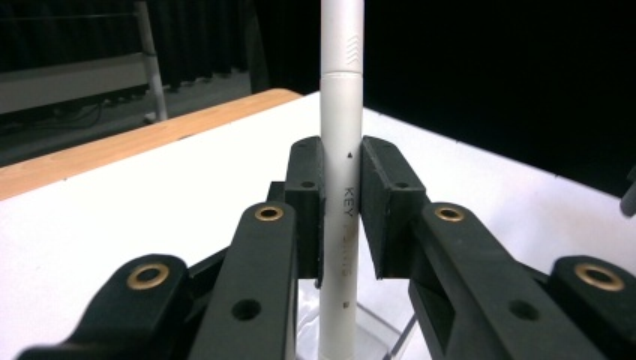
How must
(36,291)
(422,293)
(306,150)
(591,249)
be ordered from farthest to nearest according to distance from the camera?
(591,249)
(36,291)
(306,150)
(422,293)

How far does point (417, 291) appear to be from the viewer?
3.01 inches

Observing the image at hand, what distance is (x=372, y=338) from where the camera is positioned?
214 millimetres

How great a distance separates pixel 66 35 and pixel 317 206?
6.850ft

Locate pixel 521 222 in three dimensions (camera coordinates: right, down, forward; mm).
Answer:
(206, 43, 328)

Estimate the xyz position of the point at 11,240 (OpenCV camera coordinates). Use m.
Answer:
(-0.239, 0.047, 0.252)

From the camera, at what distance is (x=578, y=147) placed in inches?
28.53

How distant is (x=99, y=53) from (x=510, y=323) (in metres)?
2.167

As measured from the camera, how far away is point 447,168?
0.406 m

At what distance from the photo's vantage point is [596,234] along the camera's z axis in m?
0.319

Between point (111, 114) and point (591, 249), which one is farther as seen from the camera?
point (111, 114)

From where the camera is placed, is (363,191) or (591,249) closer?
(363,191)

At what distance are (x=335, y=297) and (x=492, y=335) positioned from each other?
5.7 centimetres

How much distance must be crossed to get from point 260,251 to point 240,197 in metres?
0.271

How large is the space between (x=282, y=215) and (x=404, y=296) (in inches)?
7.98

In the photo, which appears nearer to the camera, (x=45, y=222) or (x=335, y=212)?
(x=335, y=212)

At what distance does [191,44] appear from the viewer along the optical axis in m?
2.206

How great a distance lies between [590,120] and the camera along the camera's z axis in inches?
27.21

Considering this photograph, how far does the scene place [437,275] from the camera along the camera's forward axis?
6.7 cm

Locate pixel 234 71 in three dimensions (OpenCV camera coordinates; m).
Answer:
(-0.666, -0.871, 2.595)

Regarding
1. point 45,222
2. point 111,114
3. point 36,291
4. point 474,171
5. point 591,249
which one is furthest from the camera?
point 111,114

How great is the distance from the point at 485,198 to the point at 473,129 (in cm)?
55.6

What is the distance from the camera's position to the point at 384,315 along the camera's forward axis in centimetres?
22.9
